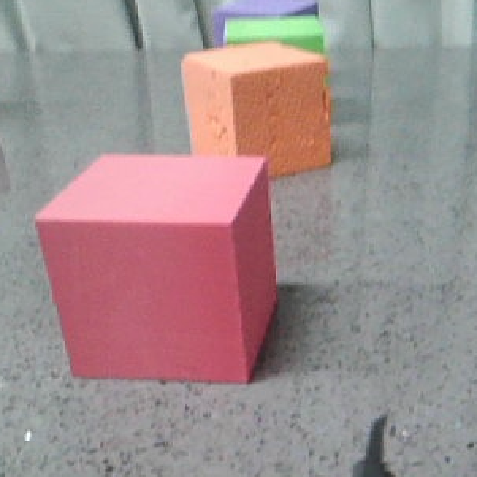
Query: Scanning the photo from its right edge to its left, does the centre come after or before the red cube @ (156,241)?
a) before b) after
Result: a
Query: Pushing the red cube @ (156,241) from its left side in the image, would it travel toward the middle or the edge of the photo?
a) the middle b) the edge
Result: a
